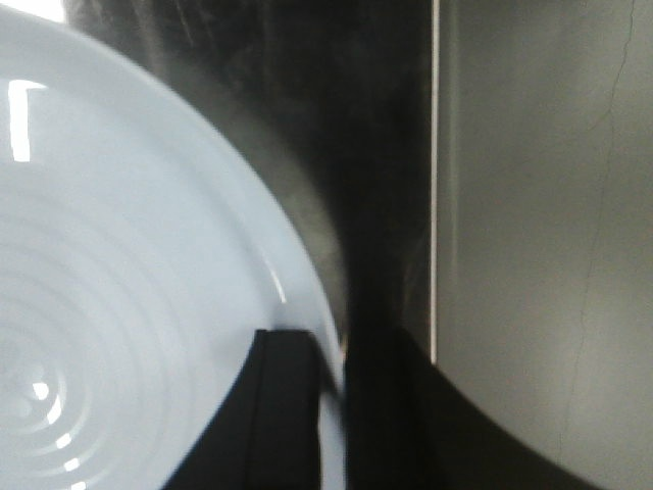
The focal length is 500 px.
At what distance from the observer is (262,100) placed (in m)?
0.123

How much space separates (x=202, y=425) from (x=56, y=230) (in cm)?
6.1

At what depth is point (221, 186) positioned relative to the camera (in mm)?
114

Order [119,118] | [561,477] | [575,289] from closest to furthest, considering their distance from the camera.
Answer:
1. [561,477]
2. [119,118]
3. [575,289]

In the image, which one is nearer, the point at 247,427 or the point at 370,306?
the point at 247,427

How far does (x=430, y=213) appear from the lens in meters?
0.127

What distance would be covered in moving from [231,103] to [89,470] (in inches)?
4.38

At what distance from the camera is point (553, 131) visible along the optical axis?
0.815 meters

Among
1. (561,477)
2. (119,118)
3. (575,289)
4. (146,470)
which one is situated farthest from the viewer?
(575,289)

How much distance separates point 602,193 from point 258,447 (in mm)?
893

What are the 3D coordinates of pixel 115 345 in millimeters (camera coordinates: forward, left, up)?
(139, 58, -32)

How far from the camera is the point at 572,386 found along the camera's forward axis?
0.876m

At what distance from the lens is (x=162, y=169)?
116 mm

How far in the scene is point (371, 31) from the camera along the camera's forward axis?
0.389 ft

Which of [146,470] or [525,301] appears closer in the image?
[146,470]

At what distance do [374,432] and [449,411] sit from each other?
13 mm

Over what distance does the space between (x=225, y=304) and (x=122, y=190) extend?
3.6 centimetres

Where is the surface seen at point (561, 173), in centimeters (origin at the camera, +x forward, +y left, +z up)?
(83.1, -38.2, 8.8)

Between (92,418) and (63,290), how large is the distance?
3.8 centimetres

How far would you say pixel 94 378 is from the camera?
14.1 cm

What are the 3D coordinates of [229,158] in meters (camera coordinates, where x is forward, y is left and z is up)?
(0.114, 0.022, 0.015)

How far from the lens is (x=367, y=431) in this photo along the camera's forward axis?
8.5cm
